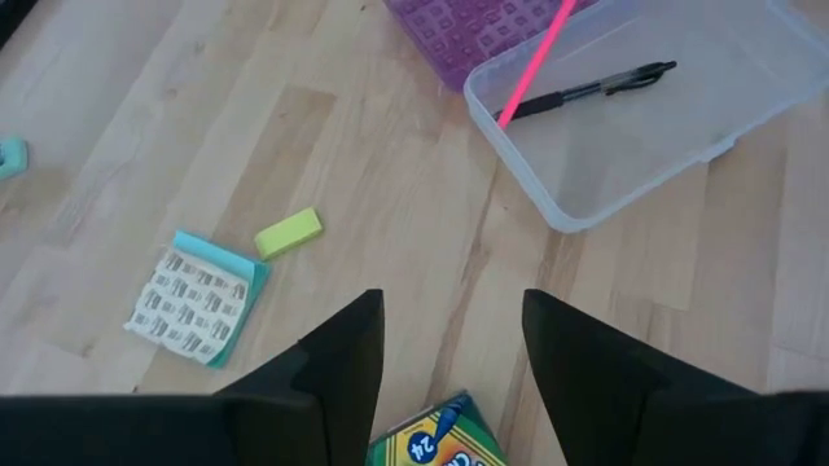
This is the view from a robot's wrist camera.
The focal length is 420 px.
Would cropping away the right half of the photo leave the small patterned card @ (194, 300) in it? -> yes
If the arm reached for the image centre instead of the small patterned card @ (194, 300), which way would it be off from the small patterned card @ (194, 300), right or left? -> right
